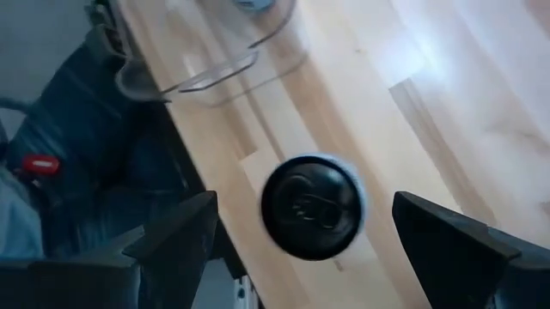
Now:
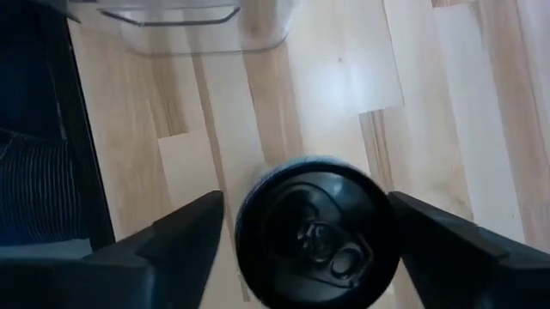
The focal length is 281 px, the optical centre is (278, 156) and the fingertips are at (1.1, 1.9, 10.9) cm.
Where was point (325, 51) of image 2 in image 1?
[342, 47]
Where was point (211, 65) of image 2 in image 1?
[260, 95]
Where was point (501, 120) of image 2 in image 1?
out of view
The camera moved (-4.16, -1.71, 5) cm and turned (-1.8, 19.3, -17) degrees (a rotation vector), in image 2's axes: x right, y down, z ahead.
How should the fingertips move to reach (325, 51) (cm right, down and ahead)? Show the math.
In image 1: (342, 47)
Lens distortion: small
Corrected for the turn = (342, 47) rotated by (1.8, -19.3, 17) degrees = (277, 50)
Parallax in x = 277 - 325 = -48 px
Pixels from centre = 277 - 278 = -1 px
Depth = (focal length * move right - pixels from centre * move ahead) / parallax = (281 * (-4.16) - (-1) * 5) / (-48) = (-1168.96 - (-5)) / (-48) = -1163.96 / (-48) = 24.2 cm
Right of the camera = (x - centre x) * depth / focal length = (325 - 278) * 24.2 / 281 = 4.0 cm
Down from the camera = (y - centre y) * depth / focal length = (51 - 156) * 24.2 / 281 = -9.0 cm
From the fingertips = (right, down, depth) - fingertips = (4.0, -9.0, 24.2) - (1.1, 1.9, 10.9) = (2.9, -10.9, 13.3) cm
Between the fingers? no
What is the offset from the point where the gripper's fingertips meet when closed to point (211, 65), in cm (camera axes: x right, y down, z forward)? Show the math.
In image 1: (260, 95)
Lens distortion: small
Corrected for the turn = (260, 95) rotated by (1.8, -19.3, 17) degrees = (182, 63)
Parallax in x = 182 - 211 = -29 px
Pixels from centre = 182 - 278 = -96 px
Depth = (focal length * move right - pixels from centre * move ahead) / parallax = (281 * (-4.16) - (-96) * 5) / (-29) = (-1168.96 - (-480)) / (-29) = -688.96 / (-29) = 23.8 cm
Right of the camera = (x - centre x) * depth / focal length = (211 - 278) * 23.8 / 281 = -5.7 cm
Down from the camera = (y - centre y) * depth / focal length = (65 - 156) * 23.8 / 281 = -7.7 cm
From the fingertips = (right, down, depth) - fingertips = (-5.7, -7.7, 23.8) - (1.1, 1.9, 10.9) = (-6.8, -9.6, 12.9) cm
Between the fingers? no
